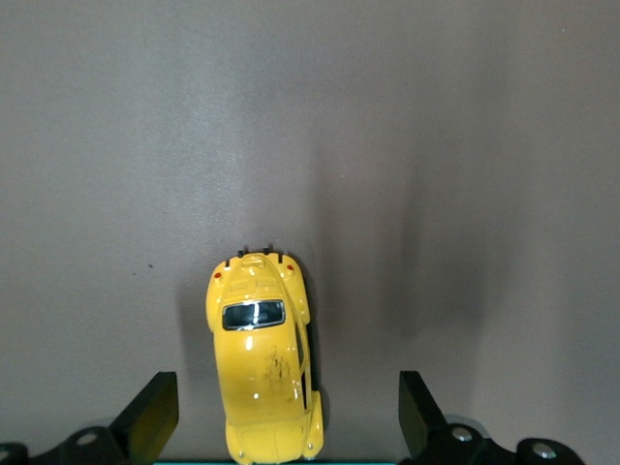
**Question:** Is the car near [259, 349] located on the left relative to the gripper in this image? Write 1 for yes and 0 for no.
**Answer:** 1

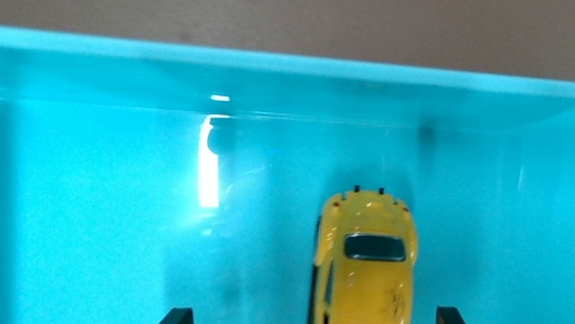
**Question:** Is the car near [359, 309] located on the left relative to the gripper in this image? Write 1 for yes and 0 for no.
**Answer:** 0

